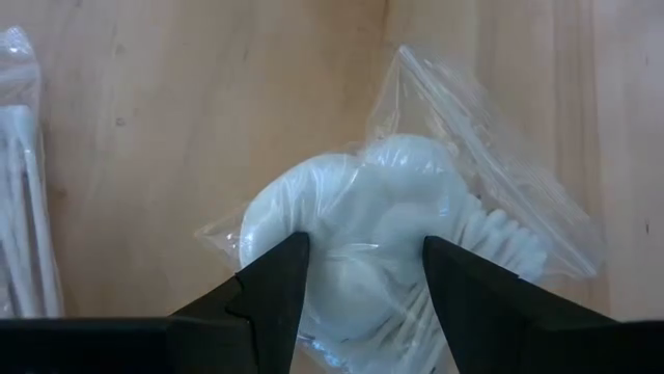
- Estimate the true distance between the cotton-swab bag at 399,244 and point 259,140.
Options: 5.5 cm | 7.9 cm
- 5.5 cm
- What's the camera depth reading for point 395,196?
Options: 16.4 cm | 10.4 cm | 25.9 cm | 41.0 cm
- 10.4 cm
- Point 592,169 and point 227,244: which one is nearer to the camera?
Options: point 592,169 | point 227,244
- point 227,244
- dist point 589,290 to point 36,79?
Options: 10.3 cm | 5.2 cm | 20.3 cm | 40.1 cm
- 20.3 cm
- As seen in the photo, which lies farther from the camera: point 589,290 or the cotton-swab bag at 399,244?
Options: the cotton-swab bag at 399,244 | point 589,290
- point 589,290
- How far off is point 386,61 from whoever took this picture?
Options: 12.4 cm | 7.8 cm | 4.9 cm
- 12.4 cm
